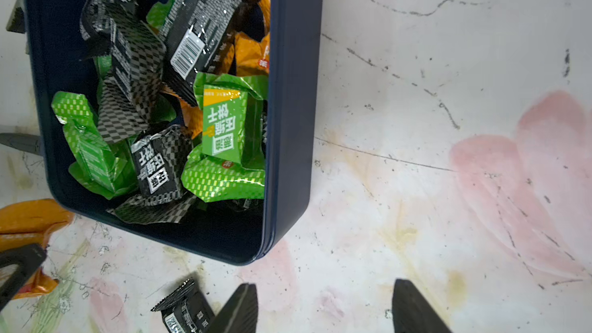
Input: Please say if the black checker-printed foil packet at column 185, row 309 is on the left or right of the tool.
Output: Left
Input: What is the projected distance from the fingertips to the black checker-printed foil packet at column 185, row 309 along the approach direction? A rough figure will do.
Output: 0.09m
